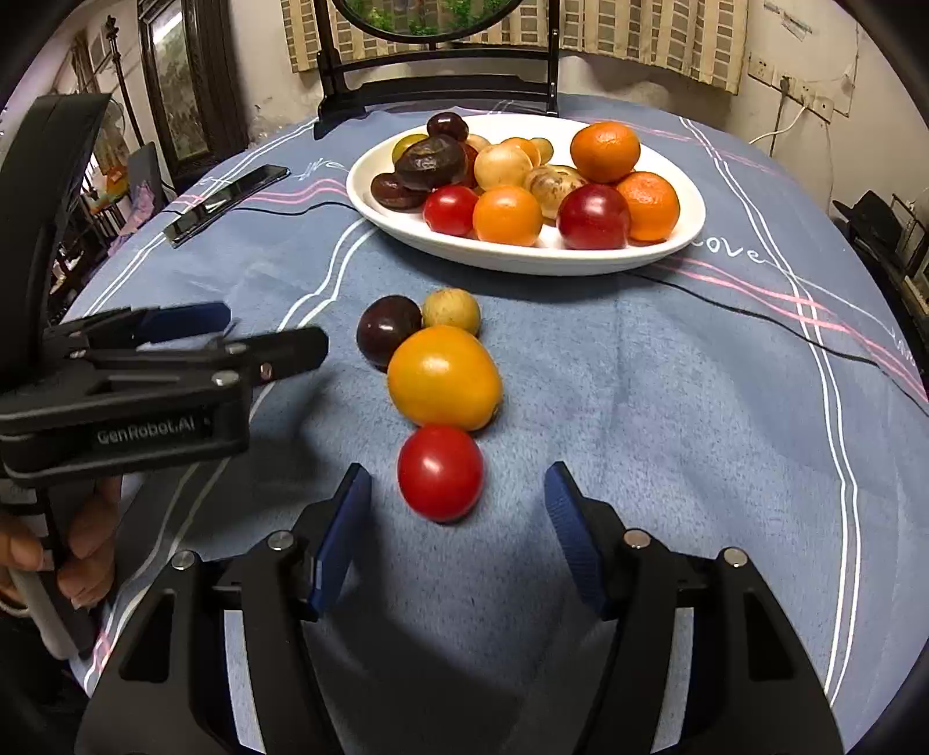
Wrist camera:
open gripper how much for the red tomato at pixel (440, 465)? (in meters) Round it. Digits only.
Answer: 0.03
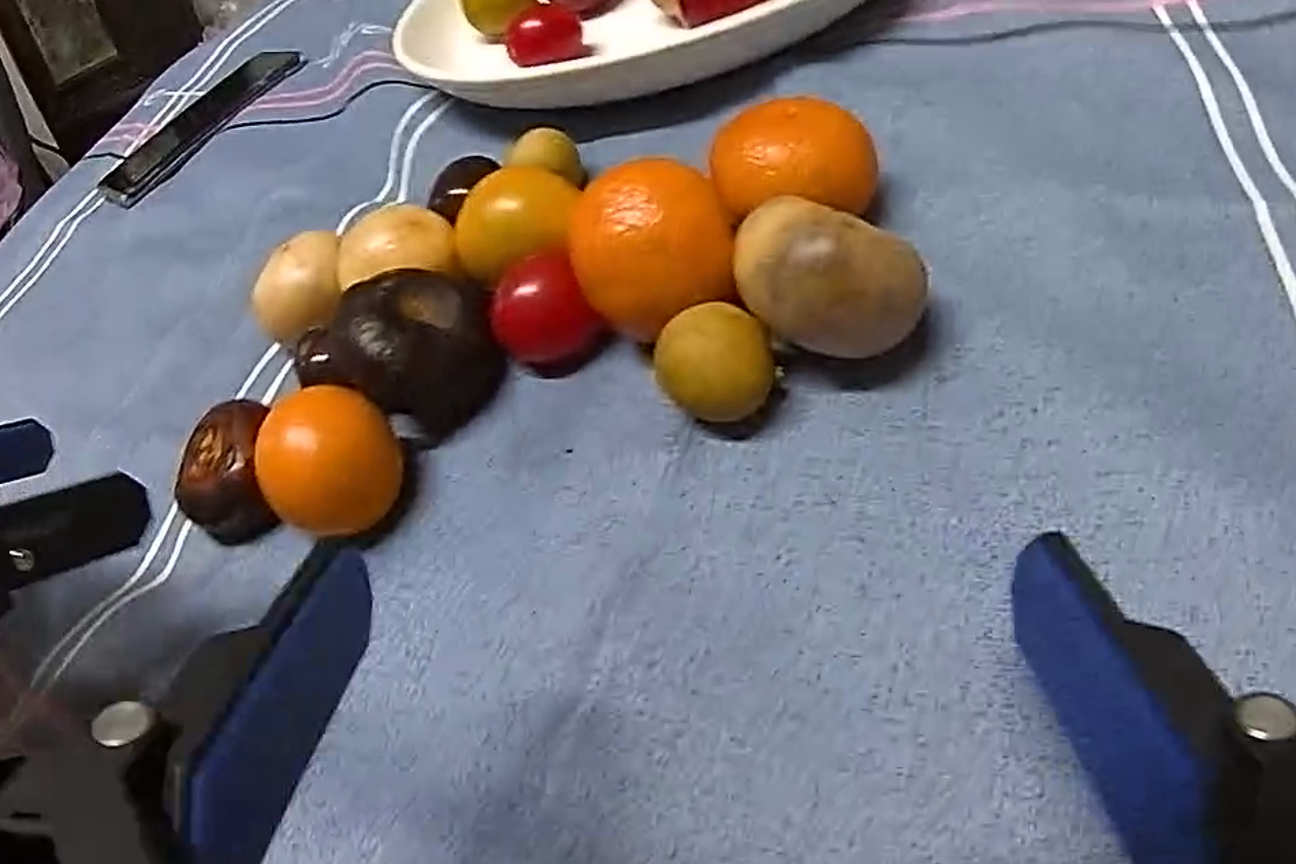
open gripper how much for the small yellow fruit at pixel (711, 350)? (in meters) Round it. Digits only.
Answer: 0.03
